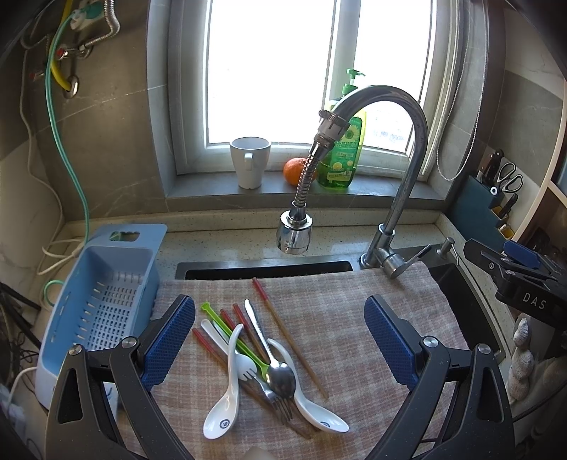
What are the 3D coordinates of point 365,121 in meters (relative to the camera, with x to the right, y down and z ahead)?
(0.184, -0.247, 0.400)

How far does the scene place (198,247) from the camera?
1.462ft

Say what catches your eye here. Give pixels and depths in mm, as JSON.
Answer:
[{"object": "mug", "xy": [249, 160], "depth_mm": 380}, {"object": "checked cloth", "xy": [337, 318], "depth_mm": 310}, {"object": "metal fork", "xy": [273, 396], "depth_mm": 211}, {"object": "faucet", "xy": [407, 187], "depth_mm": 303}, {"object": "metal spoon", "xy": [279, 377], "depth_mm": 229}, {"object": "green plastic utensil", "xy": [228, 332], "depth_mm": 279}]

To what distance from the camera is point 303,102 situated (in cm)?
46.6

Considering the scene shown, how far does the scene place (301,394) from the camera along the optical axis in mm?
218

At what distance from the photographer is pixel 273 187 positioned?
48.4 cm

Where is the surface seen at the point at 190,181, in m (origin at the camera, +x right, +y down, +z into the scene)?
(-0.214, -0.130, 0.485)

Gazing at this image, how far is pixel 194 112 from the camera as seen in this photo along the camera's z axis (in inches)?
16.43

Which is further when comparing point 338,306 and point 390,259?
point 390,259

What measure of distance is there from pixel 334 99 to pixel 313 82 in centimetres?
6.8

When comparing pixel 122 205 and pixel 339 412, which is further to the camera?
pixel 122 205

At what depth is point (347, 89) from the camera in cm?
36.7

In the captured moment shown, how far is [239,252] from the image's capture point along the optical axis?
0.45 m

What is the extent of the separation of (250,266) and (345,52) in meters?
0.53

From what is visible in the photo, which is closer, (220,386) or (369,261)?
(220,386)

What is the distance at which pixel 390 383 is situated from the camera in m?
0.23

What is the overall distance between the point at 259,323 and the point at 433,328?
0.30 metres

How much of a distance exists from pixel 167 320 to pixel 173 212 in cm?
42.4
